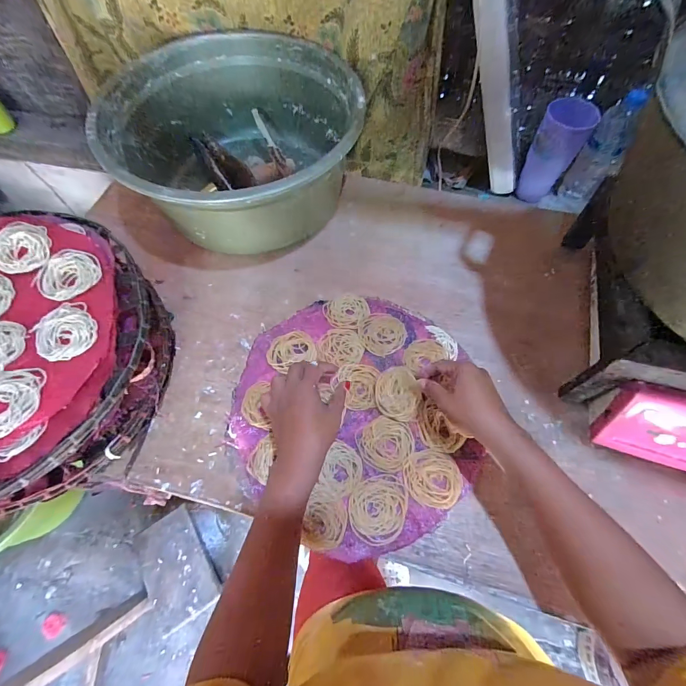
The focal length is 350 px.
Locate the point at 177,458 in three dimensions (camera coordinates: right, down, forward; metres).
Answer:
(-0.225, 0.157, 0.471)

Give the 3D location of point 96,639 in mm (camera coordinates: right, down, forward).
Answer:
(-659, 792, 925)

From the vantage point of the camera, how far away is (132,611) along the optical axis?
1061 millimetres

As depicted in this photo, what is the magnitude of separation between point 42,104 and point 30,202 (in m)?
0.336

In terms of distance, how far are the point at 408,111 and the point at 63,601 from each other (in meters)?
1.814

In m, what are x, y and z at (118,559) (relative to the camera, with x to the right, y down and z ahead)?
(-0.811, 0.780, 1.250)

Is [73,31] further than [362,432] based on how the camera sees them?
Yes

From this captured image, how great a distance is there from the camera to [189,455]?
47.4 centimetres

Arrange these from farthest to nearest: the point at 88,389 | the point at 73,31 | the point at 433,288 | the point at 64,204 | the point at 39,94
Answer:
the point at 64,204 → the point at 39,94 → the point at 73,31 → the point at 433,288 → the point at 88,389

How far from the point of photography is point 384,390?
49.1 cm

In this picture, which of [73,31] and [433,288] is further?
[73,31]

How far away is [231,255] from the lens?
2.045 feet

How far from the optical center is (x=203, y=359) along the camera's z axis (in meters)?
0.532

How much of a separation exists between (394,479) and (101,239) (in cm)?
52.3

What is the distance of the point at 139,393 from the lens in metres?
0.467

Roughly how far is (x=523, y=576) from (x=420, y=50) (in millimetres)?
786

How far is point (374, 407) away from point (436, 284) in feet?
0.810

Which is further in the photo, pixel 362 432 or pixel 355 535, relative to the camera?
pixel 362 432

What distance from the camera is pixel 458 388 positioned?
1.330ft

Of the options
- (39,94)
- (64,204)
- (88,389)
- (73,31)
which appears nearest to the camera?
(88,389)

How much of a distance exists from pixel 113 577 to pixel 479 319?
4.939 ft

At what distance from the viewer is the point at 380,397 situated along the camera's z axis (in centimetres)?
48.6

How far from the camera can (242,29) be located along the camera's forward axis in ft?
2.063
